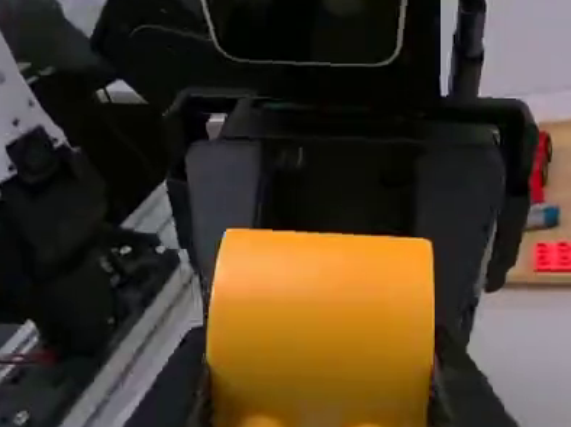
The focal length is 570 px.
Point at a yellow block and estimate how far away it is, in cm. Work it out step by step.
Position in the image: (322, 306)
Opposite edges: (207, 361), (434, 361)
Apparent span = 434 - 207 = 227 px
True span ≈ 3.1 cm
Distance = focal length * true span / apparent span = 570 * 3.1 / 227 = 7.8 cm
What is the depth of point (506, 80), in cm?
76.7
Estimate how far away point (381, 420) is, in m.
0.08
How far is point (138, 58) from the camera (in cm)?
23.8
